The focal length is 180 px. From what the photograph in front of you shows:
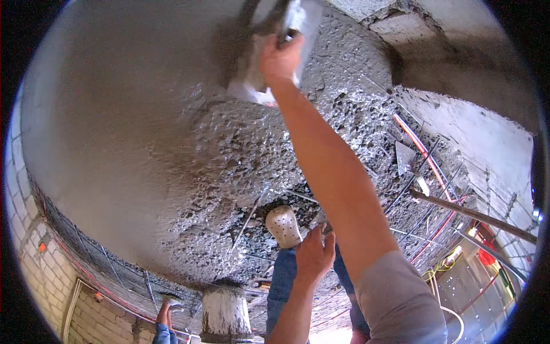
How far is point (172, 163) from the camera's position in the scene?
437 mm

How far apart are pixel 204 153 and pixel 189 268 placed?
630 mm

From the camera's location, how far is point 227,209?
604mm

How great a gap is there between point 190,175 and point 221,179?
9.3cm

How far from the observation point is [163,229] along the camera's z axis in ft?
1.855

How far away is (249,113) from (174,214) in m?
0.433

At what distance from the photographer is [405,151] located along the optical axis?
56.2cm

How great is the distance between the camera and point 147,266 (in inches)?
28.91

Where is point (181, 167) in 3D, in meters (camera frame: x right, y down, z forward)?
(-0.268, -0.024, 0.448)

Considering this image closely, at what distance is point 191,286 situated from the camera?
2.721ft

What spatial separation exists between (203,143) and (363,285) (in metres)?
0.447

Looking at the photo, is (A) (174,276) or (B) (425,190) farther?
(A) (174,276)

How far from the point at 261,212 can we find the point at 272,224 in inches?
2.43

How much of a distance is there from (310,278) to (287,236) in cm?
32.2

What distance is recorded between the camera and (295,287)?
321 millimetres

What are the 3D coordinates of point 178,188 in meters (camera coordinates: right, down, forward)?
(-0.295, 0.038, 0.479)

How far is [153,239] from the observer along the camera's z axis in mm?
586

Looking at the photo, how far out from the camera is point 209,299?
758 mm

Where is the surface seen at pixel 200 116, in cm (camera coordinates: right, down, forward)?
(-18.5, -14.6, 38.6)
